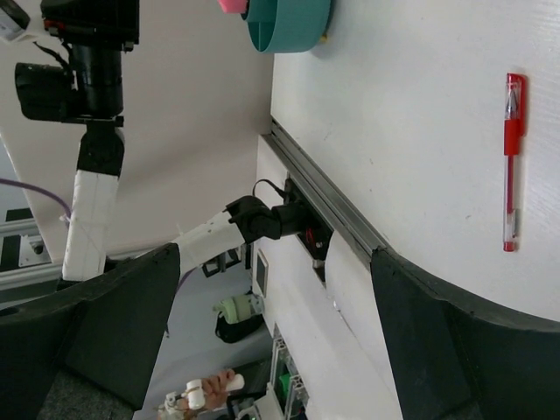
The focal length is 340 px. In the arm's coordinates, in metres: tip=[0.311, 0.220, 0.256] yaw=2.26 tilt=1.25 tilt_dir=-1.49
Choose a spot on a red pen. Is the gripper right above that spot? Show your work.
Red pen: pixel (514, 126)
Going straight down, the gripper lands: right of the image
Gap right in the image ≈ -0.064 m
Gap up in the image ≈ 0.044 m
Image right, in the arm's axes = (cos(yaw), sin(yaw)) = (cos(2.26), sin(2.26)) = (-0.636, 0.772)
Image up, in the arm's axes = (-sin(yaw), cos(yaw)) = (-0.772, -0.636)
Move = gap right × image right + gap up × image up = -0.064 × (-0.636, 0.772) + 0.044 × (-0.772, -0.636) = (0.007, -0.077) m
New position = tip + move = (0.311, 0.220) + (0.007, -0.077) = (0.318, 0.143) m
Length of the move = √(0.007² + (-0.077)²) = 0.077 m
Lined up (within 0.02 m)? 0.077 ≥ 0.02, so no
